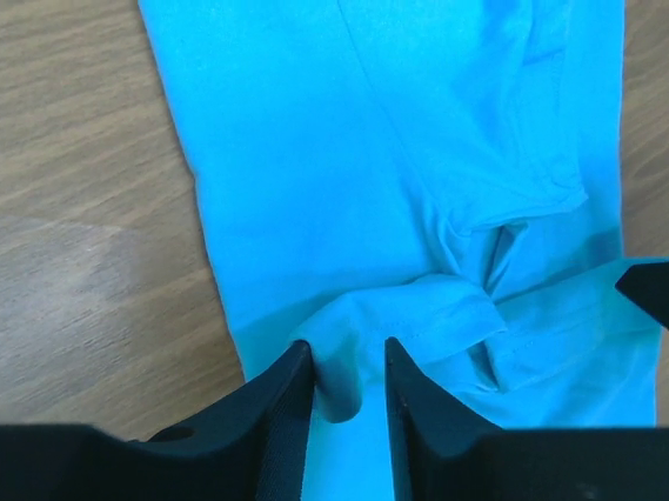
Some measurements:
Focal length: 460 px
Operator: Report the distance the cloth located at (403, 164) lies ahead of the fingertips along the gripper's heading. Reply in plain English.
Robot: Depth-wise, along the approach, the cloth located at (403, 164) lies in front of the fingers by 0.077 m.
Operator: Is the cloth located at (403, 164) left or right of the gripper, and by how much? Reply in plain English.
Robot: The lateral move that lines the hand up with the cloth located at (403, 164) is 0.022 m right.
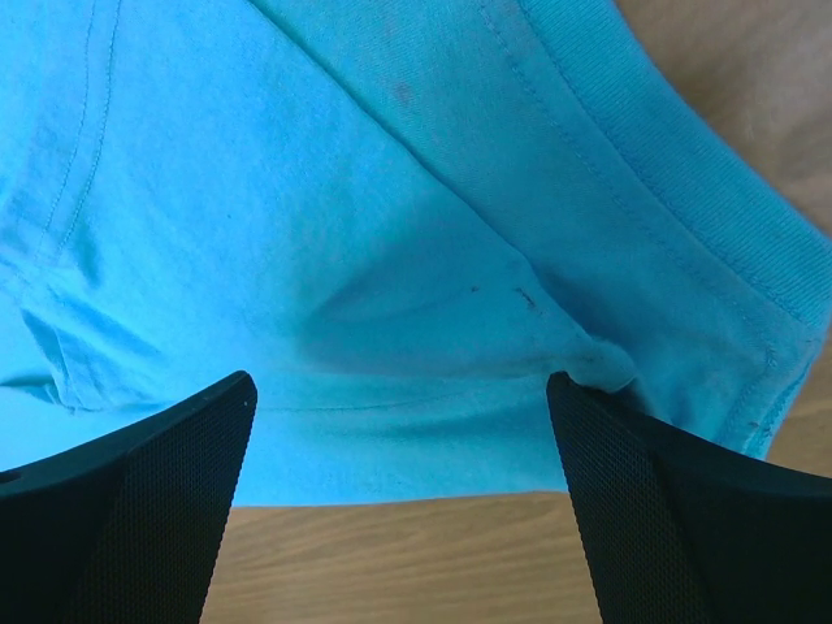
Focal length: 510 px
Operator: Report the distance the turquoise t-shirt located at (397, 208) lies ahead of the fingertips along the gripper's heading. Reply in plain English.
Robot: Depth-wise, along the approach, the turquoise t-shirt located at (397, 208) lies in front of the fingers by 0.025 m.
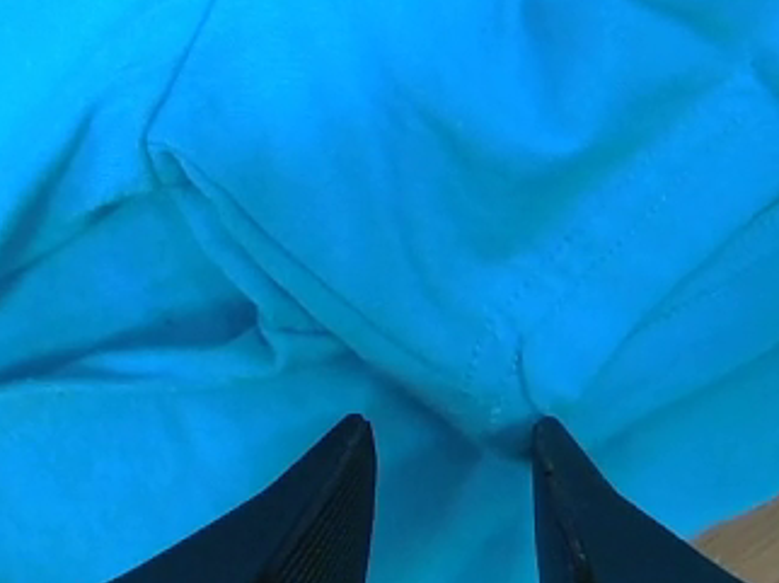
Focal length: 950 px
Operator: Report the distance the turquoise cloth located at (199, 95) lies ahead of the fingertips along the gripper's heading. Reply in plain English.
Robot: Depth-wise, along the approach, the turquoise cloth located at (199, 95) lies in front of the fingers by 0.022 m.
